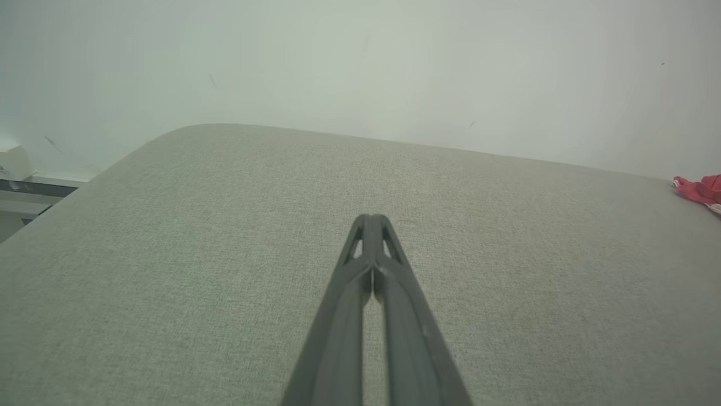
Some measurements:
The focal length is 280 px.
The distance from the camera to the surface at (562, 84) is 581 mm.
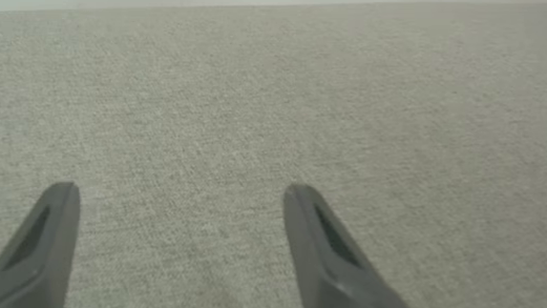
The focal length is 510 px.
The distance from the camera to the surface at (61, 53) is 226 mm.
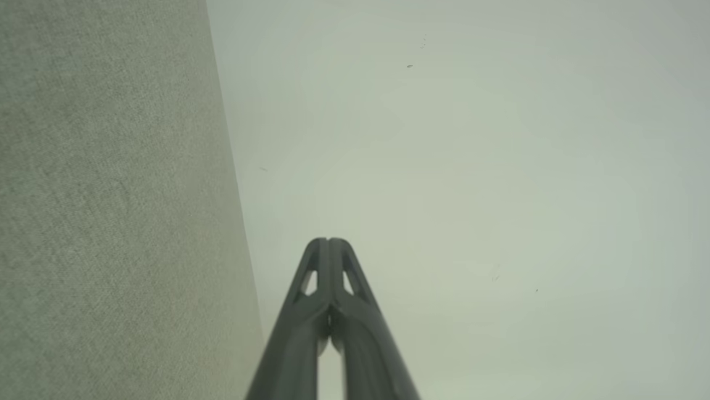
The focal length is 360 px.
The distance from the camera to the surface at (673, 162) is 571 mm.
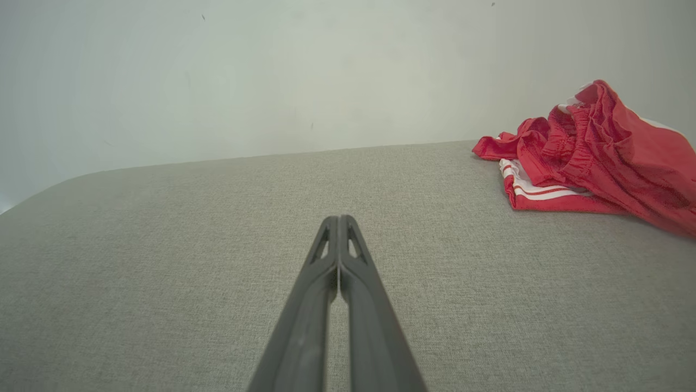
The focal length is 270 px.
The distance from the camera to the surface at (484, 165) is 351 mm.
